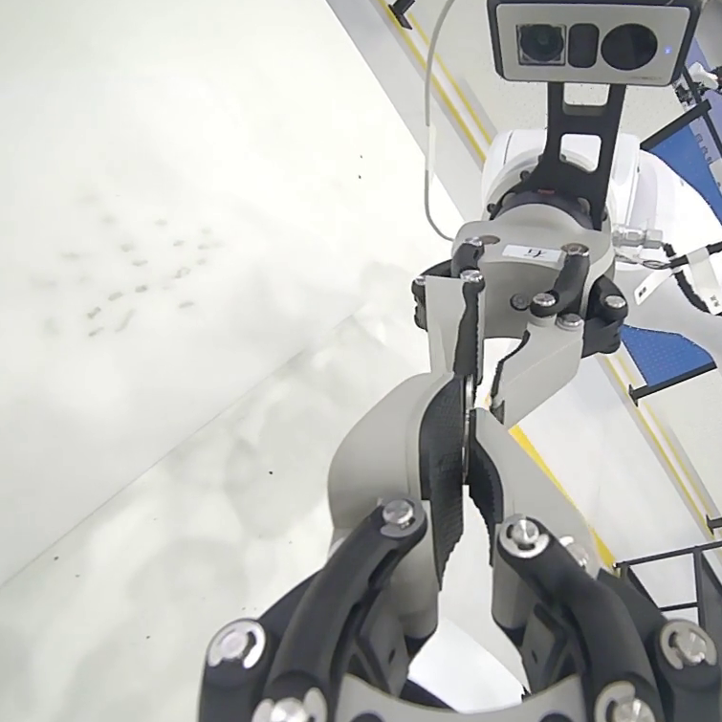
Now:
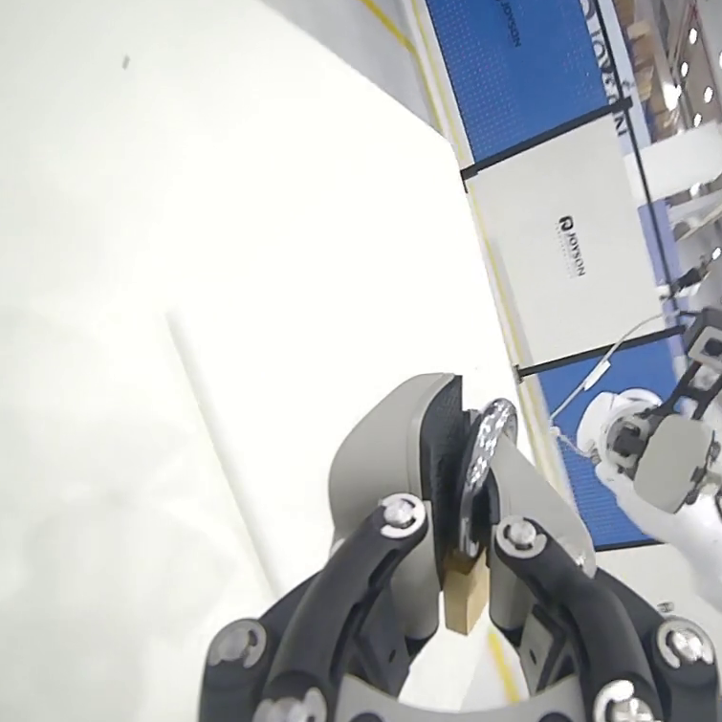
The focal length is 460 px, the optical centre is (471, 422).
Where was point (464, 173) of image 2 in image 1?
[397, 7]
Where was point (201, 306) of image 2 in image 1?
out of view
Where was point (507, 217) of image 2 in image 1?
[468, 43]
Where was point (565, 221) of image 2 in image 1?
hidden
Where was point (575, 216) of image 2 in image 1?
hidden
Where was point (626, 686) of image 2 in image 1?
on the gripper
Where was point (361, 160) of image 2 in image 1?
out of view
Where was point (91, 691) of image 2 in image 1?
out of view
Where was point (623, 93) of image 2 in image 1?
out of view
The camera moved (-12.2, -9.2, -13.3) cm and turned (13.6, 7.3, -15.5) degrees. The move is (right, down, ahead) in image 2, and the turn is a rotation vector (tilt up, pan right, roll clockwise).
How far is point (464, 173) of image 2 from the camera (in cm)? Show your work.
Same point in image 1: (397, 7)
Lens distortion: too large to triangulate
Depth by eye ≈ 316.0 cm
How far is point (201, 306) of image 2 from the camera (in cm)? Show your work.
Same point in image 1: out of view, so can't triangulate
Depth by eye ≈ 23.2 cm
